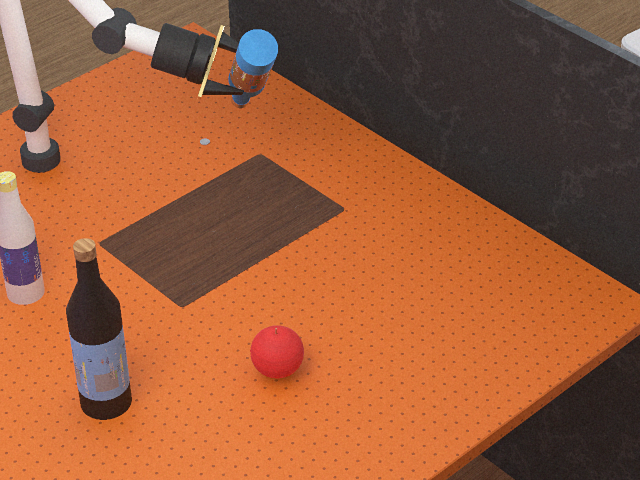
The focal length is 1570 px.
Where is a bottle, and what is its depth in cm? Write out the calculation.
Position in the image: (252, 65)
Opposite edges: (233, 63), (268, 75)
Apparent span = sqrt((268 - 233)^2 + (75 - 63)^2) = 37 px
Physical span: about 5.7 cm
Distance = focal length * physical span / apparent span = 1570 * 5.7 / 37 = 241.9 cm
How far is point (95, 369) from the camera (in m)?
2.221
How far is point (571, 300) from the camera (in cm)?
247.5
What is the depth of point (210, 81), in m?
2.463
